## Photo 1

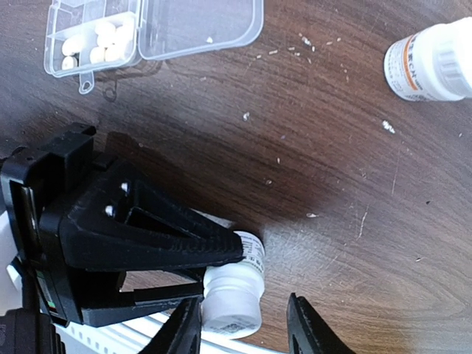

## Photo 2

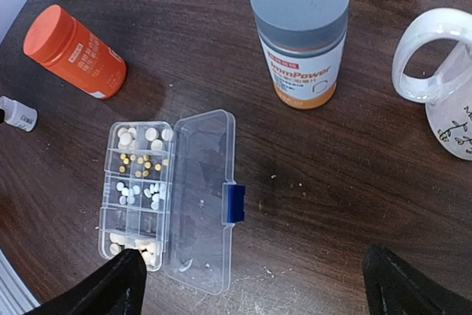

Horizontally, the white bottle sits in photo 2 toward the left.
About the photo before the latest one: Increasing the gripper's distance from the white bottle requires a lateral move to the left.
